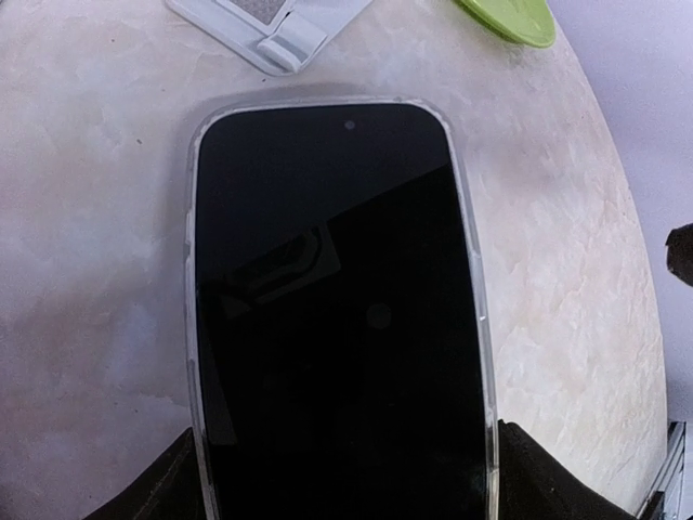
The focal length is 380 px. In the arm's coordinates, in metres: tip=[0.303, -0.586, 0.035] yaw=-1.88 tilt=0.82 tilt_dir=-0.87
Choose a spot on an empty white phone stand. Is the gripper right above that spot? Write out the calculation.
Empty white phone stand: at (277, 34)
Spot straight below the gripper: (352, 450)
Gap right in the picture ~ -0.023 m
Gap up in the picture ~ 0.133 m
Picture right, in the arm's axes = (cos(yaw), sin(yaw)) = (cos(-1.88), sin(-1.88)) = (-0.304, -0.953)
Picture up, in the arm's axes = (-sin(yaw), cos(yaw)) = (0.953, -0.304)
Move = gap right * picture right + gap up * picture up = -0.023 * (-0.304, -0.953) + 0.133 * (0.953, -0.304) = (0.134, -0.019) m
New position = tip + move = (0.303, -0.586) + (0.134, -0.019) = (0.437, -0.605) m
Length of the move = sqrt(0.134**2 + (-0.019)**2) = 0.135 m
Lined up (within 0.02 m)? 0.135 >= 0.02, so no
